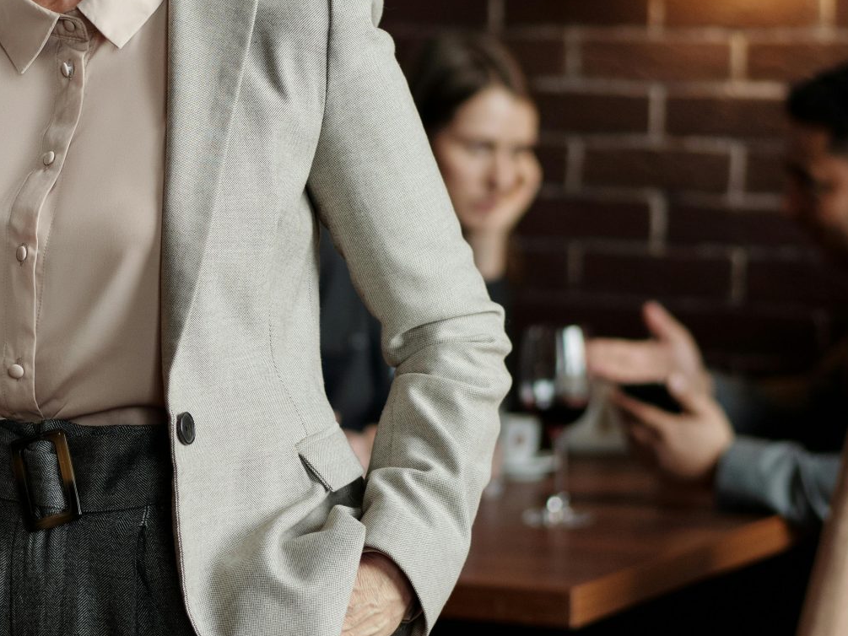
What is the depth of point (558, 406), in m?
2.932
